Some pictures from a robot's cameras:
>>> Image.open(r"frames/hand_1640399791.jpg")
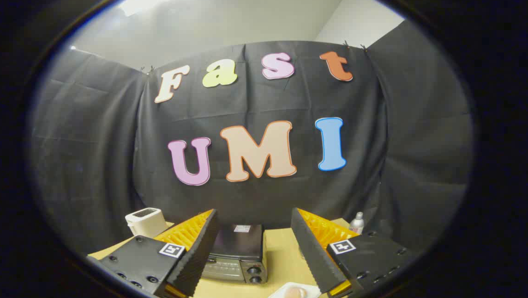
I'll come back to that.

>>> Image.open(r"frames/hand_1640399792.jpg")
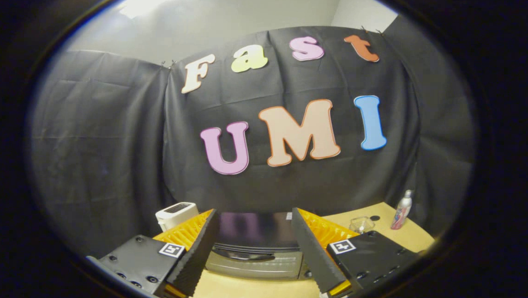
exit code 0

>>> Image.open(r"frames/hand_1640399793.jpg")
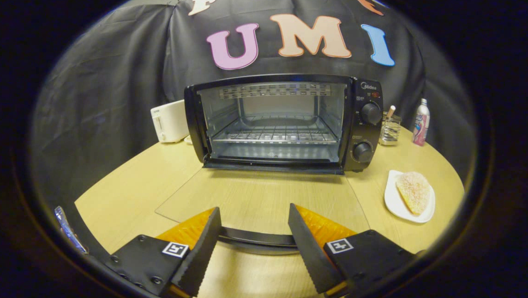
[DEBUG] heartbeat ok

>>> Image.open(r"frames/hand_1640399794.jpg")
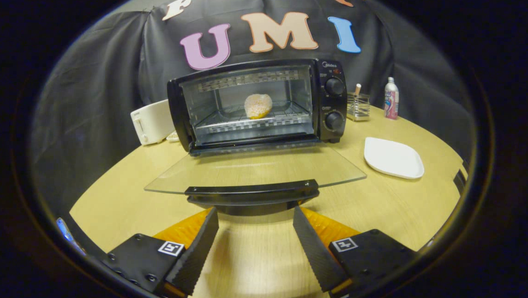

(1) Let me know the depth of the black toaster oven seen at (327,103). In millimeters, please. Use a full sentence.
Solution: Looking through the camera, the black toaster oven seen at (327,103) is about 251 mm away.
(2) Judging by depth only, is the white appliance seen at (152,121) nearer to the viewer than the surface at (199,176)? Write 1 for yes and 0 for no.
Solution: 0
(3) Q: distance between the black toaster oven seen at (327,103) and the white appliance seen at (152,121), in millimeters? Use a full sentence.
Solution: The real-world distance between the black toaster oven seen at (327,103) and the white appliance seen at (152,121) is approximately 560 mm.
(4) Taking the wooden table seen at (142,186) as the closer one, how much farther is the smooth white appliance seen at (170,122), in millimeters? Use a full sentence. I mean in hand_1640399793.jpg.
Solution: With the wooden table seen at (142,186) set to zero depth, the smooth white appliance seen at (170,122) sits at 217 mm.
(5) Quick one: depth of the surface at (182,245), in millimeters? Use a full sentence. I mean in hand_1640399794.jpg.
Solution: The camera is separated from the surface at (182,245) by 63 mm.
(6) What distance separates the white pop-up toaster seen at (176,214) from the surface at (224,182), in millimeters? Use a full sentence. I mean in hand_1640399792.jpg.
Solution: The white pop-up toaster seen at (176,214) and the surface at (224,182) are 343 mm apart.
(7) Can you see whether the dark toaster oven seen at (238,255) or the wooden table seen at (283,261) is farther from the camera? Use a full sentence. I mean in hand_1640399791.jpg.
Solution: Between the dark toaster oven seen at (238,255) and the wooden table seen at (283,261), the one lying at greater depth is the wooden table.
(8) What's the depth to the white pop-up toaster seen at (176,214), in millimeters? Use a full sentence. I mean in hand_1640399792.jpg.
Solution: Seen from the camera, the white pop-up toaster seen at (176,214) lies at a depth of 509 mm.
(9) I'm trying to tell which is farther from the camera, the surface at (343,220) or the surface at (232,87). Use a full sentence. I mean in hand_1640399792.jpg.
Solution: From the camera's viewpoint, the farther of the surface at (343,220) and the surface at (232,87) is the surface at (232,87).
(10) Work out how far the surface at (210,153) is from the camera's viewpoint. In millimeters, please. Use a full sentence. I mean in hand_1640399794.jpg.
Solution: From the lens, the surface at (210,153) is about 297 mm away.
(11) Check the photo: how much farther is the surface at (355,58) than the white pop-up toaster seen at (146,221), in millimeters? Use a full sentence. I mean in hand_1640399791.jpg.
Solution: How much farther the surface at (355,58) is than the white pop-up toaster seen at (146,221) from the camera: 267 mm.
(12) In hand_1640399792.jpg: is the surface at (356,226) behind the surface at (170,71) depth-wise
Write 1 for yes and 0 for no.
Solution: 0
